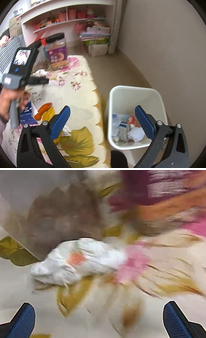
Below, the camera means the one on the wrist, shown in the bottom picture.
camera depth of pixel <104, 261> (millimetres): 165
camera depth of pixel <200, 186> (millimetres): 144
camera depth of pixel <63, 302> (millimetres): 182
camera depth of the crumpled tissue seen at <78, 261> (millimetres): 167
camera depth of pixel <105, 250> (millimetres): 163
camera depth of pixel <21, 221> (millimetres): 158
